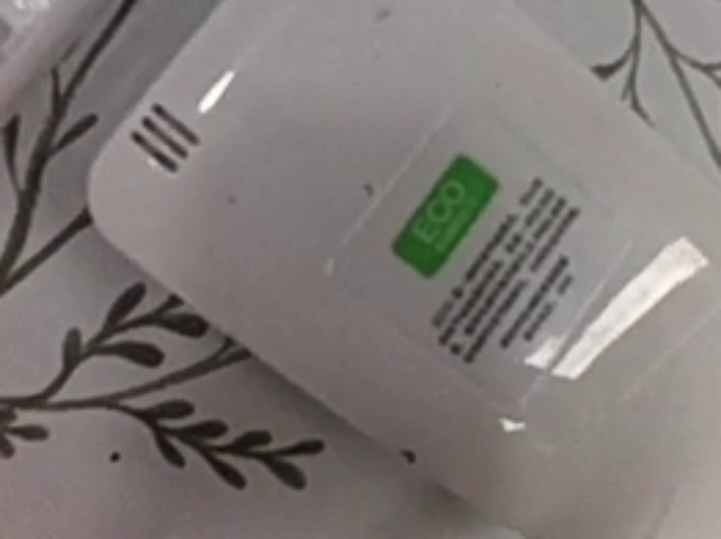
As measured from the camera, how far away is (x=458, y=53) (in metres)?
0.112

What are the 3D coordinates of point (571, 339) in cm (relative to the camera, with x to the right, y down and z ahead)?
(2.7, 0.9, 11.9)

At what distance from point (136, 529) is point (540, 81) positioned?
84mm

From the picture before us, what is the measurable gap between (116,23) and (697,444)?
0.323 ft

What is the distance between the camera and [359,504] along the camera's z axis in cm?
13.5

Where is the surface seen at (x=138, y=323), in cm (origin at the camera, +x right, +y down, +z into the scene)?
(-3.0, 0.8, 12.7)

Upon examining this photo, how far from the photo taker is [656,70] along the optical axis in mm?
134

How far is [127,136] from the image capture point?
11.0 centimetres

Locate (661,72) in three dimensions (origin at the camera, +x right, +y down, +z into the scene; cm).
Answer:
(4.5, -2.9, 13.4)

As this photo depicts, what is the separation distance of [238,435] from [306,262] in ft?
0.106

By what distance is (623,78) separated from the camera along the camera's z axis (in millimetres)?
133

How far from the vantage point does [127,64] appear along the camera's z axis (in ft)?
0.400

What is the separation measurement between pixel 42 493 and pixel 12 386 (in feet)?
0.052

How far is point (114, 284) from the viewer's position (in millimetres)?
126

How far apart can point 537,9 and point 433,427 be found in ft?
0.199

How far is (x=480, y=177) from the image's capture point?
0.114 metres

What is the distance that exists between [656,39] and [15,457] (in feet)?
0.368

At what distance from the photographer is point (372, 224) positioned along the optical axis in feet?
0.371
